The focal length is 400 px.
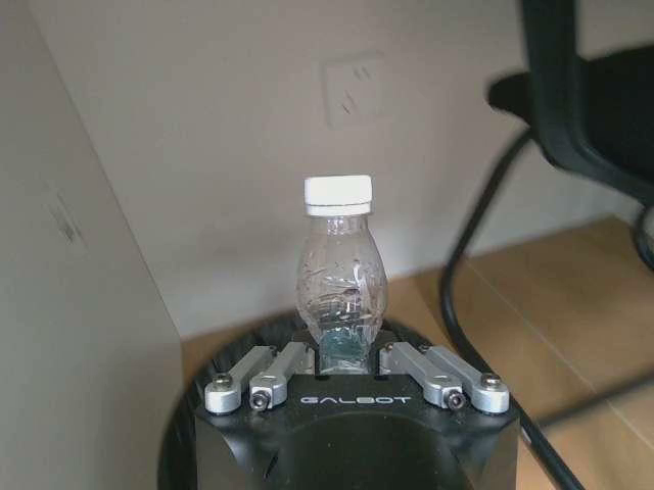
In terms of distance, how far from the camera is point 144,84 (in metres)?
0.48

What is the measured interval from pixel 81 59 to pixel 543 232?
0.92m

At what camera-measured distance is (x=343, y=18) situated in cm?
51.7

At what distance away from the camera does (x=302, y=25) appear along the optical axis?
1.647 ft

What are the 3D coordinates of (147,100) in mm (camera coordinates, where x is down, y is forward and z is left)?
(-183, 492, 215)

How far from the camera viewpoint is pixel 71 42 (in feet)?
1.43

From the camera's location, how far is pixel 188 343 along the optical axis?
2.433ft

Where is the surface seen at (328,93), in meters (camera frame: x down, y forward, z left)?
(-0.217, 0.559, -0.010)

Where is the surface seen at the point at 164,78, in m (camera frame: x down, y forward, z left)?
(-0.208, 0.484, 0.191)

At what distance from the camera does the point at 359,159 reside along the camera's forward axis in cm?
63.2

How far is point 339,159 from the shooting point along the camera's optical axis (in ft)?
2.03

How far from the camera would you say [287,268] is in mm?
709

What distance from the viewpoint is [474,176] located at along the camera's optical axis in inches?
28.51
